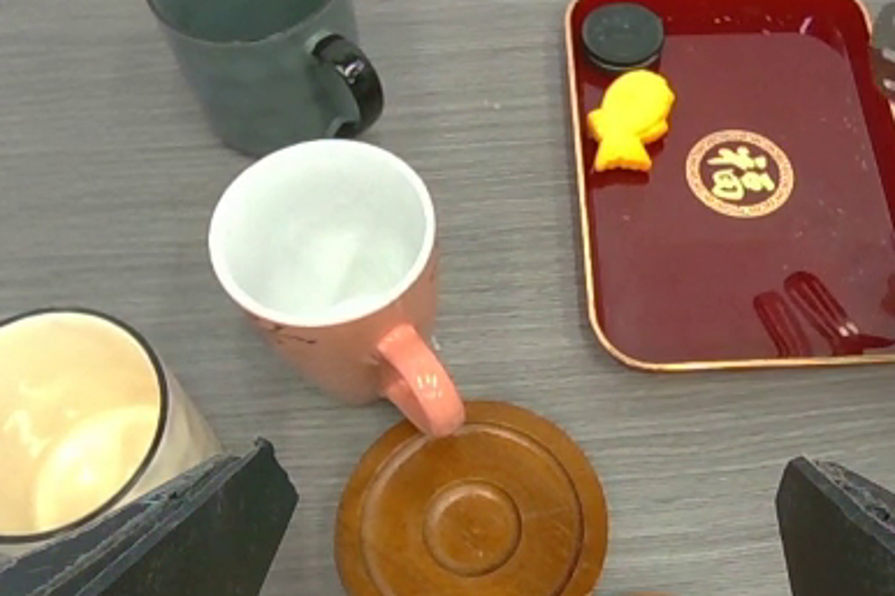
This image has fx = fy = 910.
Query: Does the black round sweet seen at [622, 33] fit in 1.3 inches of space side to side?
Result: no
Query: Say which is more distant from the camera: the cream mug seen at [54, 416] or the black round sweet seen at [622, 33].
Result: black round sweet
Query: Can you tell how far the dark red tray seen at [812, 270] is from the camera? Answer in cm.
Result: 44.2
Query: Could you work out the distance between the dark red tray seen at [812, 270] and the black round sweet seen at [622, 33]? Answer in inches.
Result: 6.6
